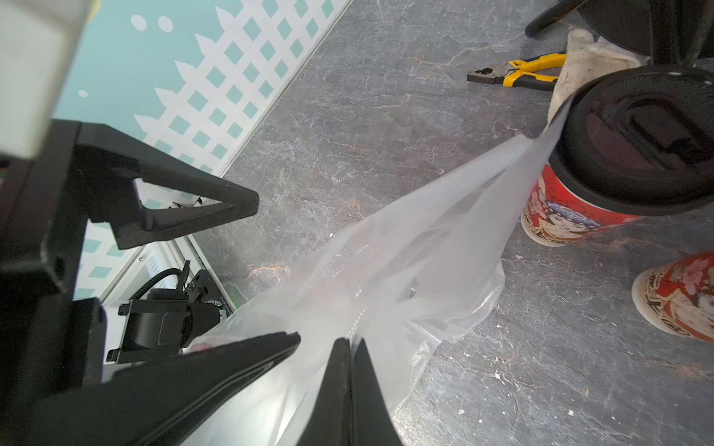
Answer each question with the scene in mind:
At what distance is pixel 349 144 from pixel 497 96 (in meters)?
0.237

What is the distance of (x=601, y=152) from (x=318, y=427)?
19.3 centimetres

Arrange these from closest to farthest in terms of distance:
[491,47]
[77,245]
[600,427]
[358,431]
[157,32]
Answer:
[358,431]
[77,245]
[600,427]
[491,47]
[157,32]

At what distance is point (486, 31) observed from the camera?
408mm

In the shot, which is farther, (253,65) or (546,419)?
(253,65)

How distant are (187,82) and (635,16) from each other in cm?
66.4

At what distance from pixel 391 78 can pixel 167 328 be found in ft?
1.636

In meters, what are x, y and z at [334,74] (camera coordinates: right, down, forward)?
(-0.033, -0.271, 0.512)

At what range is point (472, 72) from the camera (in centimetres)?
38.3

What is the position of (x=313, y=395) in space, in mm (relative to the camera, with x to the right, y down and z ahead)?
(-50, 223, 333)

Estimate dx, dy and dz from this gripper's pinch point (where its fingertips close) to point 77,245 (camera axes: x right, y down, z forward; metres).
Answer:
(-0.110, -0.040, 0.004)

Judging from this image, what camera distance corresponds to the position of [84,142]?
105 millimetres

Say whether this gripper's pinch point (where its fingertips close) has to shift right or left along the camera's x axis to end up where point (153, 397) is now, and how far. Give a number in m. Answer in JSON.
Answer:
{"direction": "left", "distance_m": 0.055}

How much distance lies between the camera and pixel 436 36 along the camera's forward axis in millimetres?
443

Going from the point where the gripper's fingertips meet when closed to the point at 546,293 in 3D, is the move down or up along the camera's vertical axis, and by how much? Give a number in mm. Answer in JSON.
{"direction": "down", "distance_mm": 31}

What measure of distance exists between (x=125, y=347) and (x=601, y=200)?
0.472 metres

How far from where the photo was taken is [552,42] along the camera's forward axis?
36.1cm

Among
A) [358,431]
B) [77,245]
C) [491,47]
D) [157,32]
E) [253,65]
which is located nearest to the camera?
[358,431]

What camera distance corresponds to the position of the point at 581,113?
155 millimetres

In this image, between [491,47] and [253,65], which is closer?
[491,47]

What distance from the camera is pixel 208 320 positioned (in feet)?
1.241

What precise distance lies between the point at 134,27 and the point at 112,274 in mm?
489

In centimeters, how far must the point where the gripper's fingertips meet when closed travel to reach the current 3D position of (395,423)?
27.7

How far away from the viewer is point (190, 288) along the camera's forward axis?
46.5cm

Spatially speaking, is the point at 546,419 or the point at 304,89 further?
the point at 304,89

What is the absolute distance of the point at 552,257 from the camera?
11.38 inches

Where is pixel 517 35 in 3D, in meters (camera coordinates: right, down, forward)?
(0.257, -0.260, 0.385)
